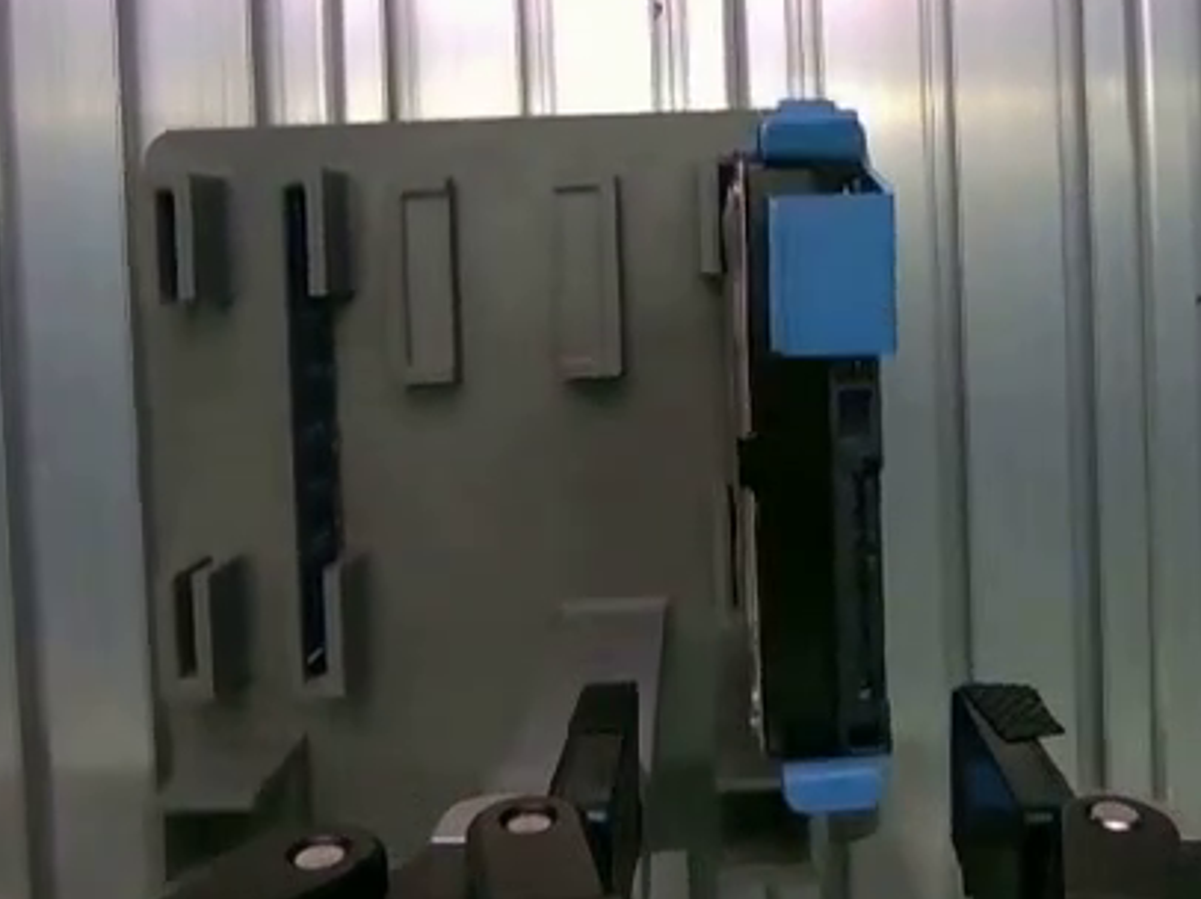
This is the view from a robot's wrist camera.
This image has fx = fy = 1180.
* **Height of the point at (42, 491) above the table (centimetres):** 0
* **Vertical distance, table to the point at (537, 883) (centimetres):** 25
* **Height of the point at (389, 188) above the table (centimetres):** 2
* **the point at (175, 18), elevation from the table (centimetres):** 0
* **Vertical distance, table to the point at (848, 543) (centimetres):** 16
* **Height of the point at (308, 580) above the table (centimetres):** 3
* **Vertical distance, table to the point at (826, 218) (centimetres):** 16
